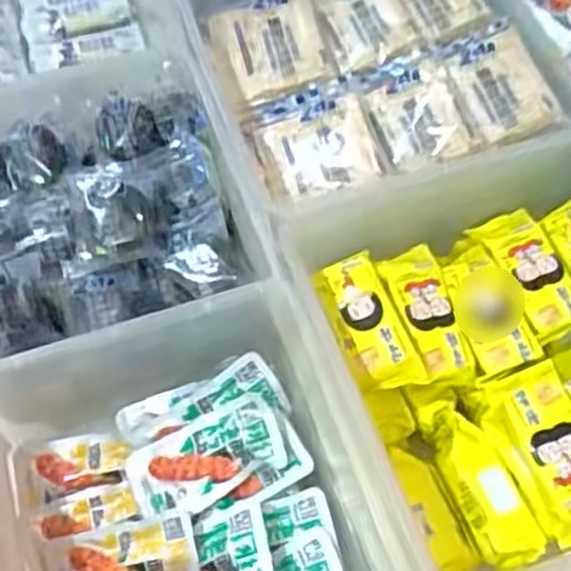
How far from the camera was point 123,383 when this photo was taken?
69.7cm

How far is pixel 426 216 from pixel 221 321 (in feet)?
0.64

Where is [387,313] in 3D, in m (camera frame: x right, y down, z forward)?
(0.077, 0.021, 0.579)

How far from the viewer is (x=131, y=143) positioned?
0.73 m

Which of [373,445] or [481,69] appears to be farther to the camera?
[481,69]

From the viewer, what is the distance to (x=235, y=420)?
2.149 feet

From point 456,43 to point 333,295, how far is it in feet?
0.87

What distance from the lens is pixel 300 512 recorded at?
0.64 metres

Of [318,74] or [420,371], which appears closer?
[420,371]

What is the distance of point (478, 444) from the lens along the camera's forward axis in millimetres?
582

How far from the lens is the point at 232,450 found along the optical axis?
64.6cm

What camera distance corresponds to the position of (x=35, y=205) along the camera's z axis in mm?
705

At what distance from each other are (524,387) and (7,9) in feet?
2.26

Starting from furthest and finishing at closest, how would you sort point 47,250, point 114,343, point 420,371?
point 47,250, point 114,343, point 420,371

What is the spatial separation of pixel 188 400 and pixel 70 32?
44.1 centimetres

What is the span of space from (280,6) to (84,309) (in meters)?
0.33

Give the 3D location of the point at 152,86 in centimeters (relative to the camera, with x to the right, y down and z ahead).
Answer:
(-12.8, -19.2, 74.4)

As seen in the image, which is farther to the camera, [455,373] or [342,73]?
[342,73]

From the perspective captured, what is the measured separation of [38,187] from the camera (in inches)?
28.58

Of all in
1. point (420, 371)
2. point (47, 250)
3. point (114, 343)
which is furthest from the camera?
point (47, 250)

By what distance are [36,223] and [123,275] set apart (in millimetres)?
93

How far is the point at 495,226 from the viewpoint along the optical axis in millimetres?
632

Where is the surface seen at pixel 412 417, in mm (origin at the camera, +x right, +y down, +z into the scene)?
(98, 101, 588)
